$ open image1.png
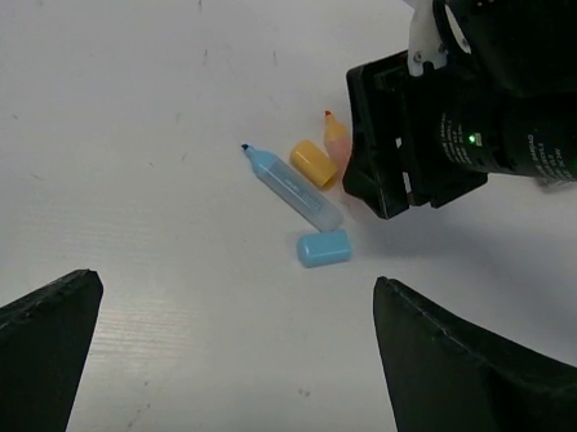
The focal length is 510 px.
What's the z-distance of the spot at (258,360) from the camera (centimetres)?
38.2 cm.
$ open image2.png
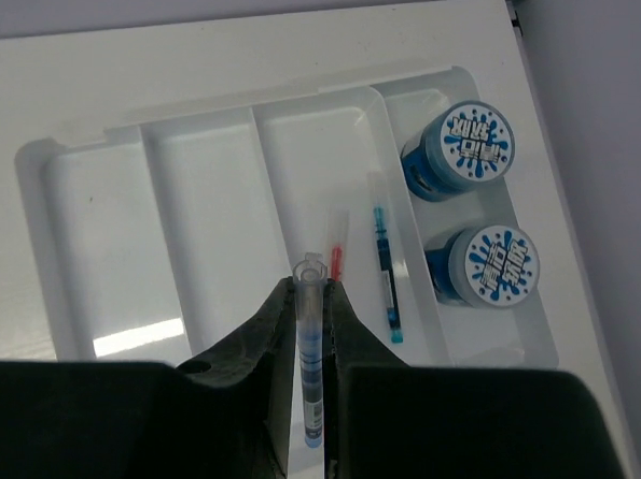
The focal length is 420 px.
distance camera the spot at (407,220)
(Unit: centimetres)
About 33.5 cm.
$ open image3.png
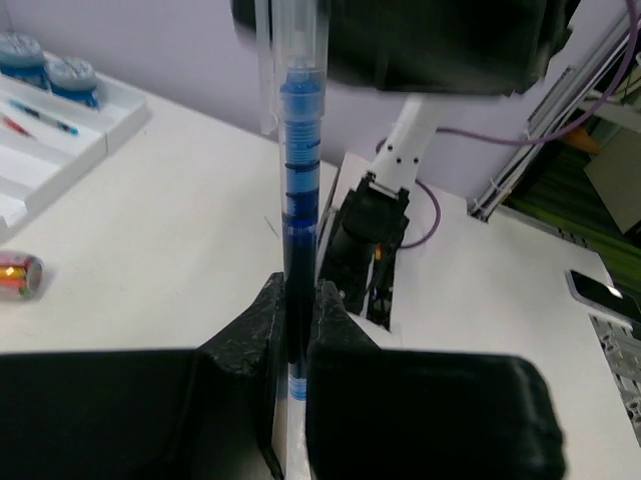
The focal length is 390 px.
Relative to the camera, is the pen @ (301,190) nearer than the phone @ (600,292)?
Yes.
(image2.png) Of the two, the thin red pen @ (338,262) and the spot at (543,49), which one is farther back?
The farther one is the spot at (543,49).
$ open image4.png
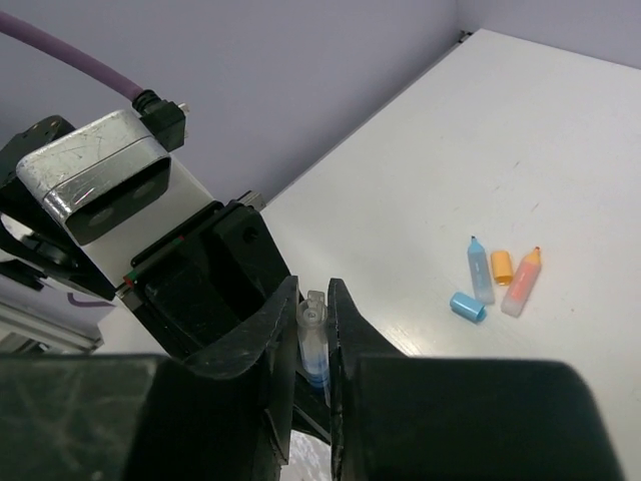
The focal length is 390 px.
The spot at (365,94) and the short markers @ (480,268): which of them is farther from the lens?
I think the spot at (365,94).
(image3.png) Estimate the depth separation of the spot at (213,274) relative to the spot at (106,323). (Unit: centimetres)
Estimated 8.8 cm.
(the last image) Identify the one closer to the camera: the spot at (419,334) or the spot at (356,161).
The spot at (419,334), I think.
